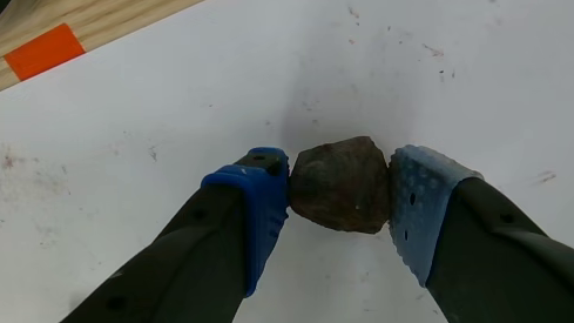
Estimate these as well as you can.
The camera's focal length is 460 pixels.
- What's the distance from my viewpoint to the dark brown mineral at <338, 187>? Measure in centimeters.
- Around 12.2 cm.
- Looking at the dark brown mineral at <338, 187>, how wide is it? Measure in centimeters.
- 2.7 cm wide.
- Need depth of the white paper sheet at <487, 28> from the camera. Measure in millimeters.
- It's 108 mm away.
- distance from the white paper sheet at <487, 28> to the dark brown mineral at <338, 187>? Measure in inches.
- Just about 2.1 in.
